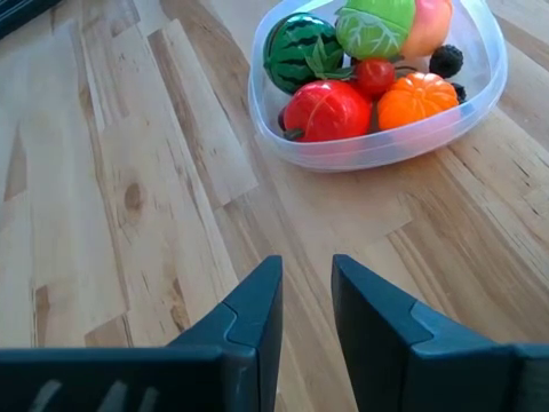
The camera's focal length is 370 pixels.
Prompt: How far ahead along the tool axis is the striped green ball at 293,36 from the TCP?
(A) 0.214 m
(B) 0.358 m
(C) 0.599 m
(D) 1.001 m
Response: (A)

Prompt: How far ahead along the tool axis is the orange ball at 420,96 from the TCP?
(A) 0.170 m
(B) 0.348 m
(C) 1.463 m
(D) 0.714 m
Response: (A)

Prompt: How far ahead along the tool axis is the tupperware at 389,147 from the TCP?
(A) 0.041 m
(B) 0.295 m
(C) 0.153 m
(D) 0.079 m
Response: (C)

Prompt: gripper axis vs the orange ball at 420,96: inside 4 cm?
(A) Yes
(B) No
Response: (B)

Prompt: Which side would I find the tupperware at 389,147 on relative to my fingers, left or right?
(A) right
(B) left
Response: (A)

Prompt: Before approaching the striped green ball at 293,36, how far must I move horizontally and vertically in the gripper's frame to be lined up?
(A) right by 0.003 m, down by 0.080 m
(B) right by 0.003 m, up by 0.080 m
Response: (B)

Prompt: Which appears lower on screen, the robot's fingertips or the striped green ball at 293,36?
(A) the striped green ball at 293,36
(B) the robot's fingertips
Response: (B)

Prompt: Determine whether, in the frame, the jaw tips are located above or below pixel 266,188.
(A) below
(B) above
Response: (A)

